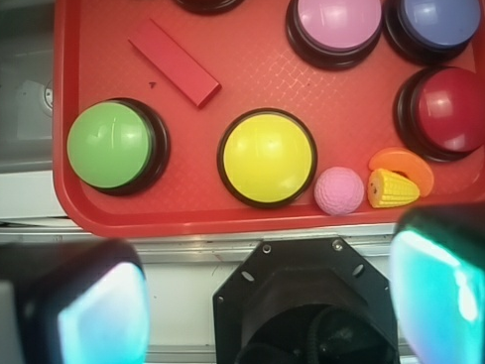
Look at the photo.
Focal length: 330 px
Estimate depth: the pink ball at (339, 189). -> Depth: 27.7 centimeters.
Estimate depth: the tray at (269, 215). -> Depth: 28.8 centimeters.
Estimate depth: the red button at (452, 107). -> Depth: 27.7 centimeters.
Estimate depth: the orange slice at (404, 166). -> Depth: 28.9 centimeters.
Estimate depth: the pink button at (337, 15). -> Depth: 27.8 centimeters.
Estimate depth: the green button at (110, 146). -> Depth: 26.9 centimeters.
